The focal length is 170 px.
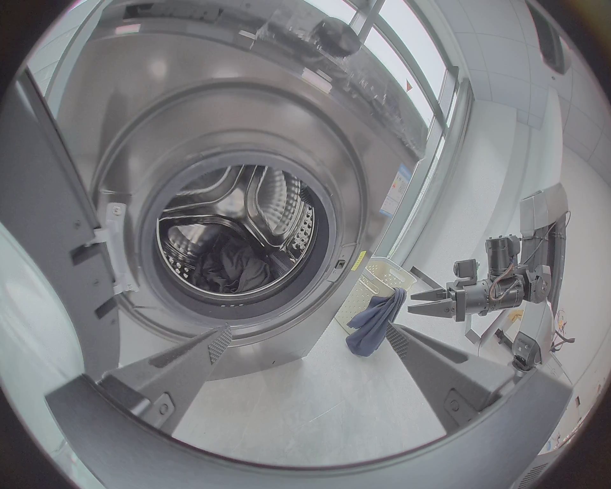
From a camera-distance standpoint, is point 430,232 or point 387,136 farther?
point 430,232

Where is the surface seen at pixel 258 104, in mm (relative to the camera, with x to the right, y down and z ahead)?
(-51, -154, 144)

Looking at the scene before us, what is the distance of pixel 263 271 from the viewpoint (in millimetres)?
428

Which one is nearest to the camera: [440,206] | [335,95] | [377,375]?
[335,95]

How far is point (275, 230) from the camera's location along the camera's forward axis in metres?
0.581

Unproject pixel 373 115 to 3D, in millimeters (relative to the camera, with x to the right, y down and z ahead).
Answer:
(103, -194, 198)

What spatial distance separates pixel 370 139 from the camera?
224mm

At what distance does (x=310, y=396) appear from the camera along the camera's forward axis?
0.448 m

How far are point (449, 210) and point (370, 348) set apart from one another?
1.931 m

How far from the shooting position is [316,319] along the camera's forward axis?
0.434 m

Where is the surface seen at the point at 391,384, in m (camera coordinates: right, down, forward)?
(0.388, 0.630, 0.550)

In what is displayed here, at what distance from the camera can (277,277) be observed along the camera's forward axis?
422 mm

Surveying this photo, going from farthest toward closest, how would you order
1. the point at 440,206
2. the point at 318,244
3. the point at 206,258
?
the point at 440,206 → the point at 206,258 → the point at 318,244

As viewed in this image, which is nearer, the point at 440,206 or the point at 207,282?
the point at 207,282

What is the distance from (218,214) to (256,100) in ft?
1.223

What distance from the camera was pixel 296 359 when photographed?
0.569 m

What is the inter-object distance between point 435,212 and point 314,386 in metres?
2.173

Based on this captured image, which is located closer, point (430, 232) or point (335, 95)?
point (335, 95)

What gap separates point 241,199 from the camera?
456 mm

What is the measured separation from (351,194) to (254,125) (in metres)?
0.187

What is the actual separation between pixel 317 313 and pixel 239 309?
7.85 inches

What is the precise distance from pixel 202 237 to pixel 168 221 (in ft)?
0.372

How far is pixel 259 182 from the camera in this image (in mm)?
463
